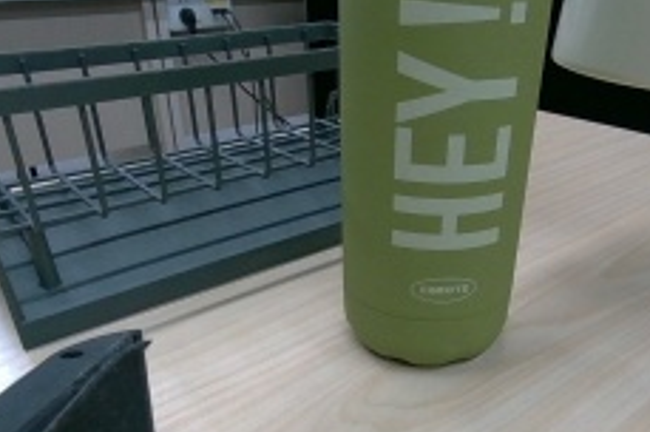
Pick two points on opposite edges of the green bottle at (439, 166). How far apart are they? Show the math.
Actual span ≈ 6.4 cm
Endpoints: (344, 166), (526, 166)
Span in pixels = 526 - 344 = 182 px
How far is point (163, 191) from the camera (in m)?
0.295
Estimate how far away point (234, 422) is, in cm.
22.0
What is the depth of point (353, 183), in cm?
22.1
